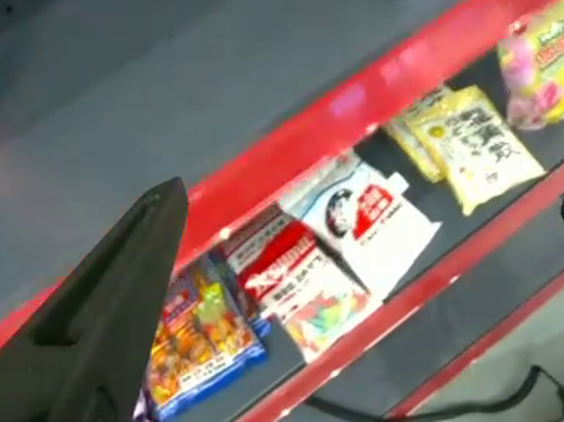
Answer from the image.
When the spot at (451, 342) and the spot at (268, 190) are compared by camera distance, the farther is the spot at (451, 342).
The segment joining the spot at (398, 177) and the spot at (222, 360) has a length of 358 millimetres.
The spot at (95, 112) has a depth from the camera of 386 millimetres.
A straight line from the spot at (268, 190) to the spot at (301, 78) would be 79 millimetres long.
